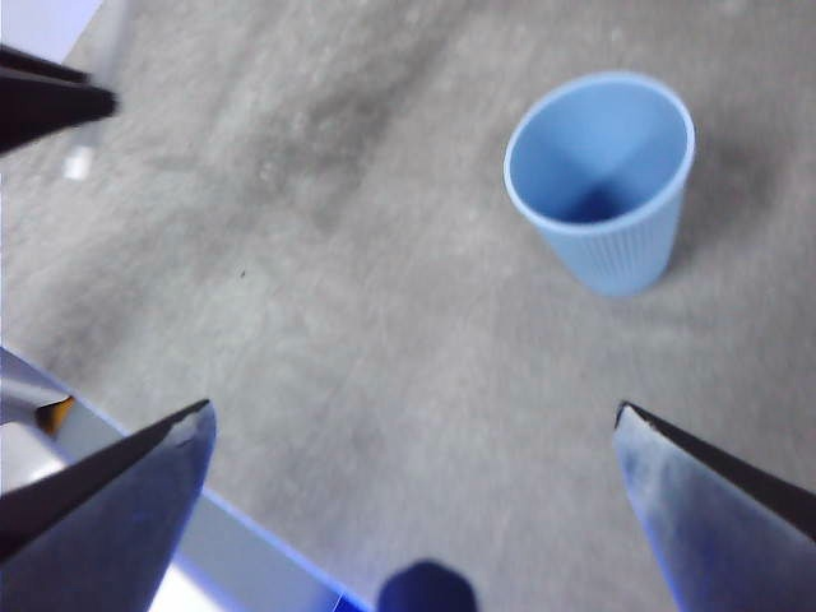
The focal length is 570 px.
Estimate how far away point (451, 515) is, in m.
0.335
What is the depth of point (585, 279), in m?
0.333
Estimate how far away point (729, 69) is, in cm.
37.0
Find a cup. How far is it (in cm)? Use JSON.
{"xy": [599, 156], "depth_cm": 31.5}
